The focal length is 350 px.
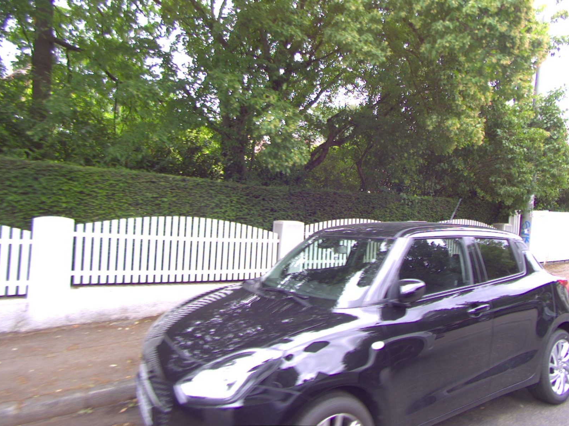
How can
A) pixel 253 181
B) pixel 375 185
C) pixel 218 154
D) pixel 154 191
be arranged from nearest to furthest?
pixel 154 191 → pixel 253 181 → pixel 218 154 → pixel 375 185

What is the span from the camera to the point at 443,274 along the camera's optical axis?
2904mm

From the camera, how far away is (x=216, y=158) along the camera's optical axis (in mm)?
8819

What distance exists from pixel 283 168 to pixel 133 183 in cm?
228

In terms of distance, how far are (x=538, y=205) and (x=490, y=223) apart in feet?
9.76

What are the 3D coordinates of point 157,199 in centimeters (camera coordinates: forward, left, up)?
(543, 199, 20)

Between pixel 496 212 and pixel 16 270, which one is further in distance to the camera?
pixel 496 212

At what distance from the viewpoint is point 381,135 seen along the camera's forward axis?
23.4 feet

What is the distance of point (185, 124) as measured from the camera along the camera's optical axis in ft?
19.6

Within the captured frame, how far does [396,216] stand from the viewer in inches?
325

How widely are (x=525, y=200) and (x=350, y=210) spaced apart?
222 inches

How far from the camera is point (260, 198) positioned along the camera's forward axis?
649cm

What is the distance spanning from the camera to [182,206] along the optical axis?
18.5 feet

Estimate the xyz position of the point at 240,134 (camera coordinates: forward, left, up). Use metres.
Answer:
(7.53, 0.94, 1.62)

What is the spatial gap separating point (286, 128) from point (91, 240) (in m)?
3.10

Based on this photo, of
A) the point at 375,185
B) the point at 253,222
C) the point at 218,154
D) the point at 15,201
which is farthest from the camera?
the point at 375,185

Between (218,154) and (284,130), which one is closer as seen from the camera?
(284,130)

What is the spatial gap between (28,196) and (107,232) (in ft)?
3.44

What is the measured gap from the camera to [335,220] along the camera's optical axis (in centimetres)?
686

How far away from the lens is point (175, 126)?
5.88 meters

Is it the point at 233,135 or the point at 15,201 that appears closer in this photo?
the point at 15,201

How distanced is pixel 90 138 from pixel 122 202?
2431 mm

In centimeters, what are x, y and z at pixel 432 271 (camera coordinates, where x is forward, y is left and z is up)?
(307, -128, -49)
